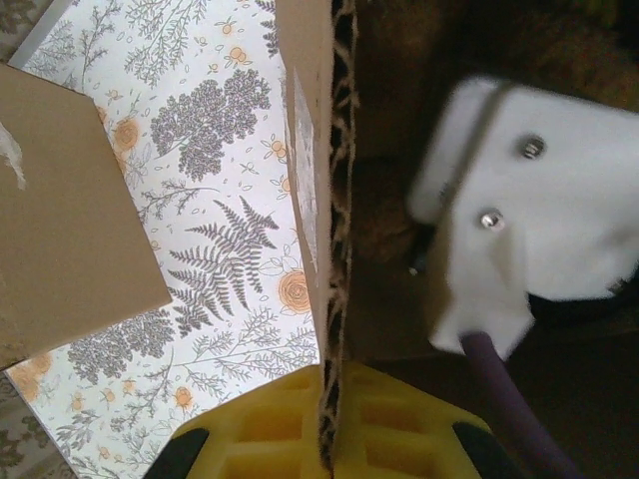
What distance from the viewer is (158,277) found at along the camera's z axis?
39.4 centimetres

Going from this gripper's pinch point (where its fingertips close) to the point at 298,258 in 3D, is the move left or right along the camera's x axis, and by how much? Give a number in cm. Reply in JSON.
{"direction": "left", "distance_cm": 2.5}

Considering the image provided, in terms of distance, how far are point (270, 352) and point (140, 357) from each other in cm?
15.0

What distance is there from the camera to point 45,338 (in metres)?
0.26

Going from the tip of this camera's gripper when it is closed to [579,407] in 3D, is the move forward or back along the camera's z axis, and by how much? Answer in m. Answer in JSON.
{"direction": "forward", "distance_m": 0.043}

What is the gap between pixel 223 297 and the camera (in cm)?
38.6

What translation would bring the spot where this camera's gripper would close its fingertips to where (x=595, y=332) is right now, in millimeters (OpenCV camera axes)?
(109, 3, 63)

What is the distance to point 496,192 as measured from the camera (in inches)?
3.82

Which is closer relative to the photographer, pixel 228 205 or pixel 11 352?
pixel 11 352

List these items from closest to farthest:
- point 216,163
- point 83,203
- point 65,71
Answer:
point 83,203, point 216,163, point 65,71

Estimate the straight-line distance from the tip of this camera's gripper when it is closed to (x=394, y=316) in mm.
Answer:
73

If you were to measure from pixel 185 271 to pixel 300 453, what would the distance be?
363mm

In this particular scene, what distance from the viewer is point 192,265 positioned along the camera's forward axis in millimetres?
392

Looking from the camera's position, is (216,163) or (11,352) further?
(216,163)

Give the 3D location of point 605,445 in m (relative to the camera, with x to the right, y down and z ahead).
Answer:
(0.092, 0.067, 0.126)

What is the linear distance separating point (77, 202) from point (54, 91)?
0.379ft

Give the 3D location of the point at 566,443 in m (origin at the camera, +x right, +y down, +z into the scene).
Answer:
(0.080, 0.067, 0.127)

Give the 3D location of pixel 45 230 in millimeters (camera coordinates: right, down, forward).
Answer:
(-208, -8, 288)

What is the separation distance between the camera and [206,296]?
1.282 ft

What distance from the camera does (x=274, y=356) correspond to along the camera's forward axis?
378 millimetres

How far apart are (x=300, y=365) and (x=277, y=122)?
231 mm

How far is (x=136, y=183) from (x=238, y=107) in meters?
0.14

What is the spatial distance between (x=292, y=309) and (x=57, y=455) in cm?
41.9

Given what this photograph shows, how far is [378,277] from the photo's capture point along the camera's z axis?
16.9cm

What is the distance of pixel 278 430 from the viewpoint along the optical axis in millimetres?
73

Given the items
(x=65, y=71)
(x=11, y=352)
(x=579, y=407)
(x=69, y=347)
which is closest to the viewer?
(x=579, y=407)

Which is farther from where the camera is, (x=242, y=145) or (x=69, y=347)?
(x=69, y=347)
